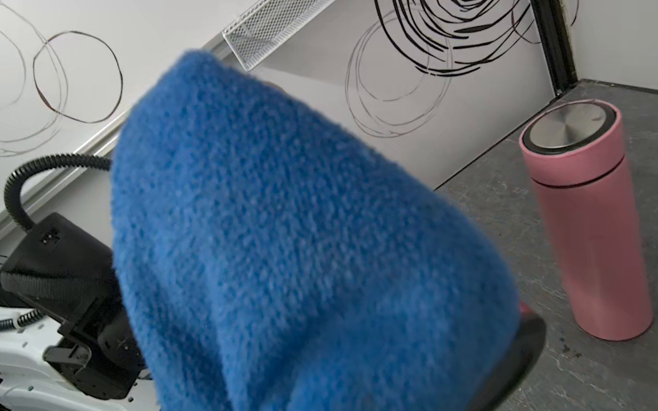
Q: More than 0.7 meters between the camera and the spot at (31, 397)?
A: No
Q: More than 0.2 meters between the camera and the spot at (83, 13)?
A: Yes
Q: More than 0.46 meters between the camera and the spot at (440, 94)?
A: Yes
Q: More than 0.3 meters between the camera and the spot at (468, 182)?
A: Yes
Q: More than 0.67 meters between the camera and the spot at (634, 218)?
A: No
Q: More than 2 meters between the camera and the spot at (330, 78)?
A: No
